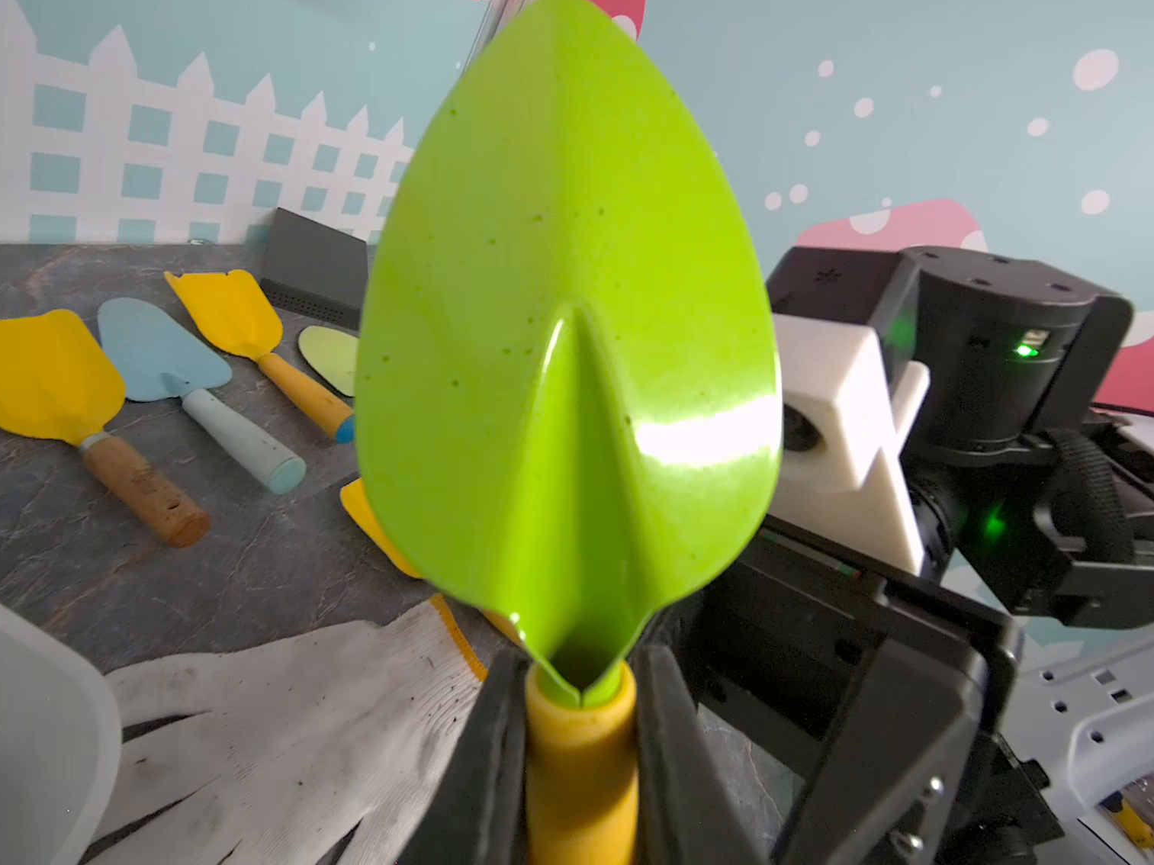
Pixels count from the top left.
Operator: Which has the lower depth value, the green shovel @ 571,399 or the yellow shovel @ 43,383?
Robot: the green shovel
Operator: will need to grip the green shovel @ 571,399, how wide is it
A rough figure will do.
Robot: around 7 centimeters
